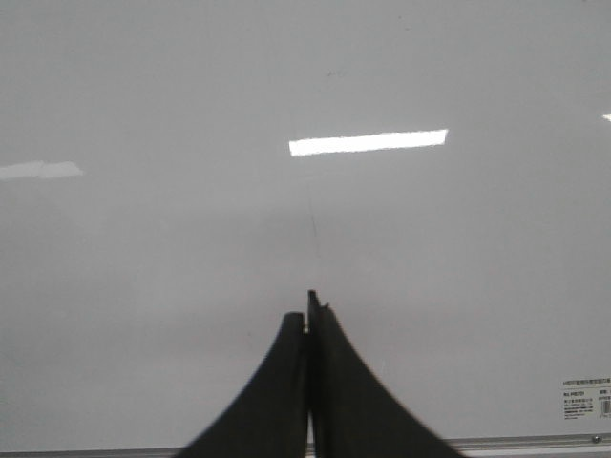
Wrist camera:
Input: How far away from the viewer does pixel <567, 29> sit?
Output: I'd say 29.3 centimeters.
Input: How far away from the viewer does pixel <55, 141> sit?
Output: I'd say 32.5 centimeters.
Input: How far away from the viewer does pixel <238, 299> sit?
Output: I'd say 32.5 centimeters.
